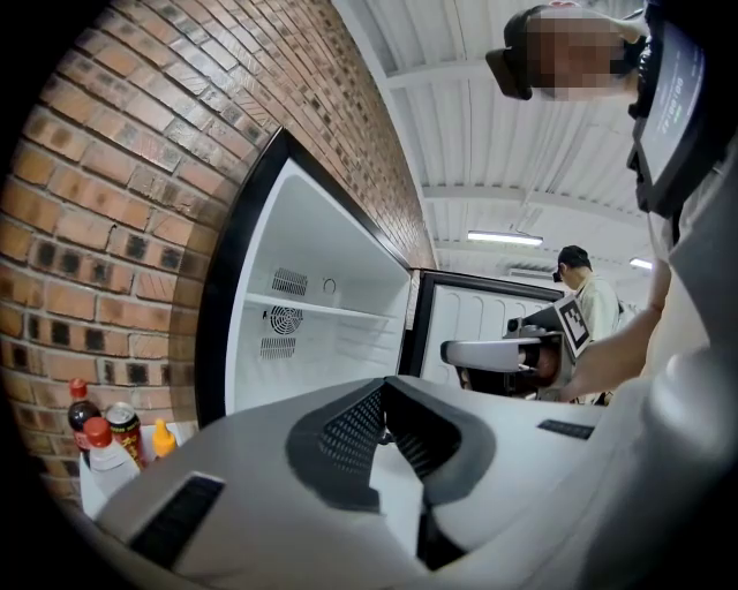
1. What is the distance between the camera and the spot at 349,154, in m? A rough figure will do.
Approximately 0.66 m.
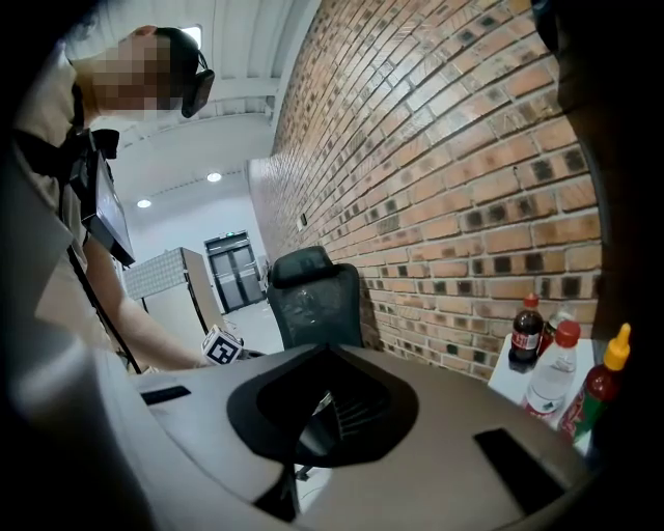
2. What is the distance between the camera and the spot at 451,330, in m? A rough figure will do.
Approximately 0.40 m.
